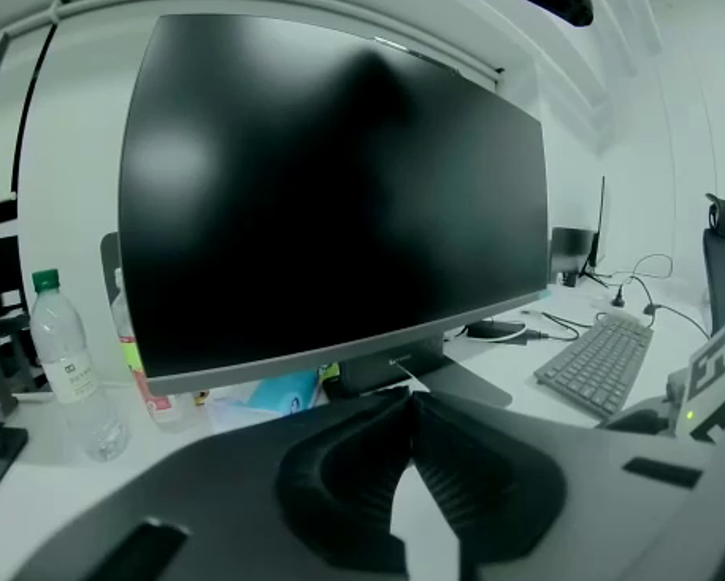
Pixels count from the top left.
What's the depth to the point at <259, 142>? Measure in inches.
6.4 in
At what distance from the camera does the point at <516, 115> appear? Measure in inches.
10.2 in
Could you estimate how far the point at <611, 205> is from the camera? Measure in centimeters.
105.8 cm
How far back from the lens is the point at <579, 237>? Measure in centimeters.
81.7 cm
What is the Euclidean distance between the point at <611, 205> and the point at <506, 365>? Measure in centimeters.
177.9 cm
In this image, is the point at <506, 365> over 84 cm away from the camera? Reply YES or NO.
NO
